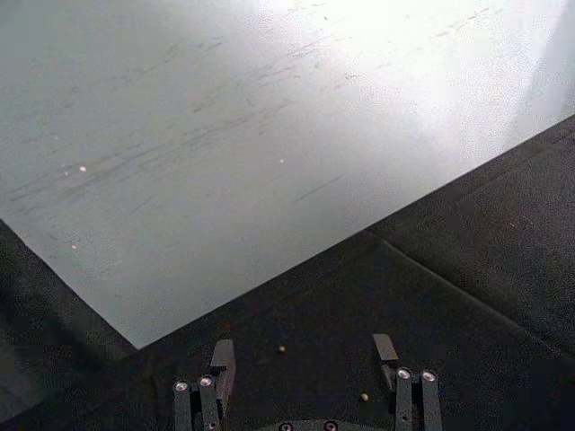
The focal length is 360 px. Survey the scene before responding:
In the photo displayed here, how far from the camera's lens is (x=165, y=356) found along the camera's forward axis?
0.38 metres

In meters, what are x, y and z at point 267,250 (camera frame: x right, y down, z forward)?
(-0.046, 0.087, 0.760)

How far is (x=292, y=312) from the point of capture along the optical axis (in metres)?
0.37

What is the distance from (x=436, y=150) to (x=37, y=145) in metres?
0.79

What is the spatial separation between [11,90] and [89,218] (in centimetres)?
22.8

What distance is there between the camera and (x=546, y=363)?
25.5cm

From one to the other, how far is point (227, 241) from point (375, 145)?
0.37 meters

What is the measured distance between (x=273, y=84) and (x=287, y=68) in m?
0.04

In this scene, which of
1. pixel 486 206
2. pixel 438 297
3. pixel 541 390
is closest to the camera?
pixel 541 390

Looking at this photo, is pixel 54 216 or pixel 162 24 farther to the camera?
pixel 54 216

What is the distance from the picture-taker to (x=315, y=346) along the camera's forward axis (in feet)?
1.05

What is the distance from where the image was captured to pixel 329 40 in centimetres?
65.6

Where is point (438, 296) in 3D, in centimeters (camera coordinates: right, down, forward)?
(13.8, 8.0, 32.4)

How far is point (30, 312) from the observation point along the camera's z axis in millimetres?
540

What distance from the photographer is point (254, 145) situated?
2.214 feet

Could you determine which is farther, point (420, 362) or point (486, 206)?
point (486, 206)

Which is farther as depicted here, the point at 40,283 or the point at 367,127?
the point at 367,127

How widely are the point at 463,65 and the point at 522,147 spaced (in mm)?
371

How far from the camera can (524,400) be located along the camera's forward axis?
23.8cm

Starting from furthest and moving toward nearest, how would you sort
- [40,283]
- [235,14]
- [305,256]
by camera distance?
[305,256]
[235,14]
[40,283]

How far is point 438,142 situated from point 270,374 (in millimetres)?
691

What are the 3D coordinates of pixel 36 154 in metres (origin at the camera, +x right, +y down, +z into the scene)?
(-0.409, -0.090, 0.567)

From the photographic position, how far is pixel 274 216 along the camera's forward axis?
2.419ft
